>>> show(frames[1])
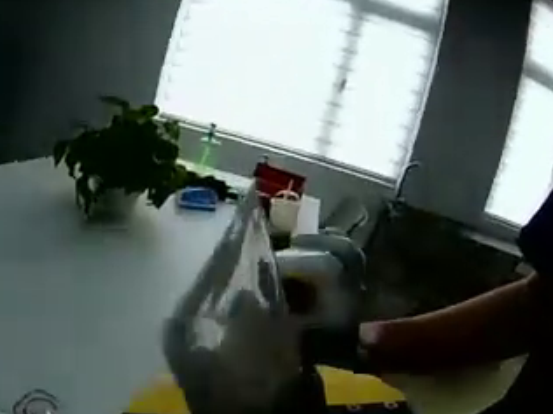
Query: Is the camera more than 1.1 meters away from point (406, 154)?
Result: Yes.
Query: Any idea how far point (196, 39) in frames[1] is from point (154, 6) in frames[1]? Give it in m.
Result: 0.42
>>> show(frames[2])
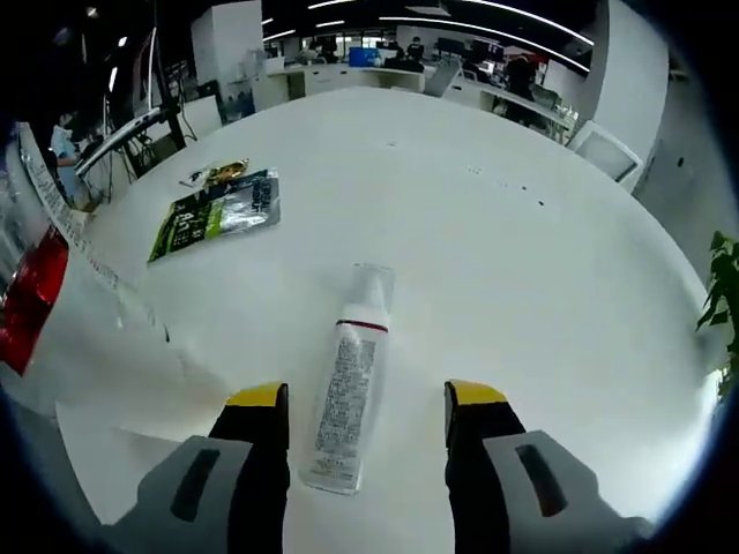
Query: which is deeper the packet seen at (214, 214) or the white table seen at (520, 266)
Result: packet
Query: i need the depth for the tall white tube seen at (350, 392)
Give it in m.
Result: 0.10
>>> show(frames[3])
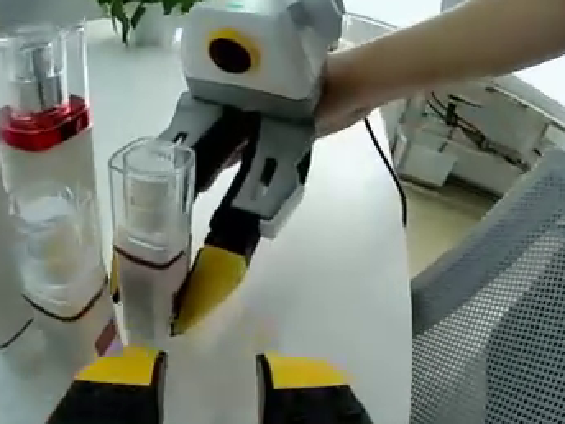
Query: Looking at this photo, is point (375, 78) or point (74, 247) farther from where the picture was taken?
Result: point (375, 78)
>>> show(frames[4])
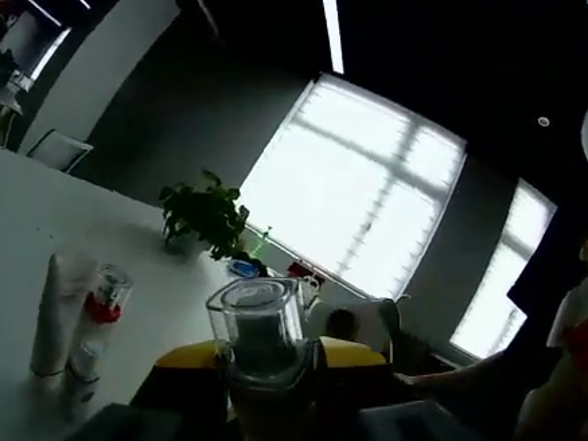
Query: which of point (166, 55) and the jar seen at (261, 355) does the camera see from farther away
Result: point (166, 55)
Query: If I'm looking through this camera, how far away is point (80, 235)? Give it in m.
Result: 0.58
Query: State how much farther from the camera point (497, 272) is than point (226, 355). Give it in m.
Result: 2.07
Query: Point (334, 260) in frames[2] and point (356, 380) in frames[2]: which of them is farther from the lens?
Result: point (334, 260) in frames[2]
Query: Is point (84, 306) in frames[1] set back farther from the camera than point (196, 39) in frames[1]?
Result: No.
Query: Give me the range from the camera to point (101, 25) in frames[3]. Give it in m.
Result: 1.07
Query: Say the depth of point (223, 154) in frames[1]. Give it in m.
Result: 2.49
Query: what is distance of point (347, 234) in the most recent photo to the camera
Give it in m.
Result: 2.52
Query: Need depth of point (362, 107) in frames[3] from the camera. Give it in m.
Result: 0.24
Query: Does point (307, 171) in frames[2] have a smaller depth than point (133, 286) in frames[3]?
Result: No.
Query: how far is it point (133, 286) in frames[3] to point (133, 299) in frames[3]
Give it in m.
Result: 0.01
